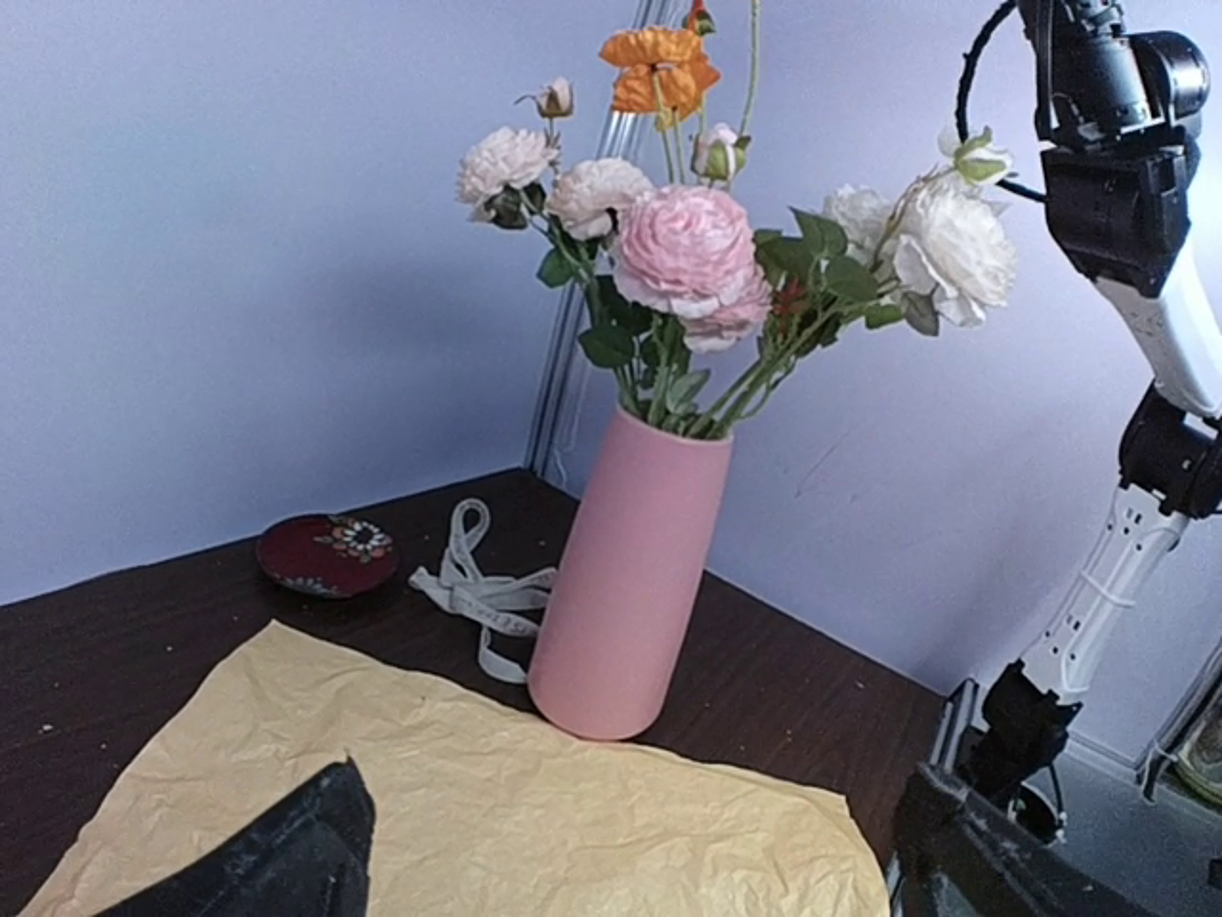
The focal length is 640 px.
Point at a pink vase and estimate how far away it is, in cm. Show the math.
Pixel: (617, 616)
Edges: (561, 559), (693, 599)
Apparent size = √((693 − 561)² + (599 − 559)²) = 138 px
Actual size ≈ 10.4 cm
Depth = focal length × actual size ÷ apparent size = 640 × 10.4 ÷ 138 = 48.2 cm
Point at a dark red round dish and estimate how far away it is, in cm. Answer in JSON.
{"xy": [319, 554], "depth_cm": 63.7}
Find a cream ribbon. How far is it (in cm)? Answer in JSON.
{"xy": [478, 597], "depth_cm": 64.2}
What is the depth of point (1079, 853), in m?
0.46
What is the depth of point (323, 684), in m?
0.48
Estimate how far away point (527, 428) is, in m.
1.00
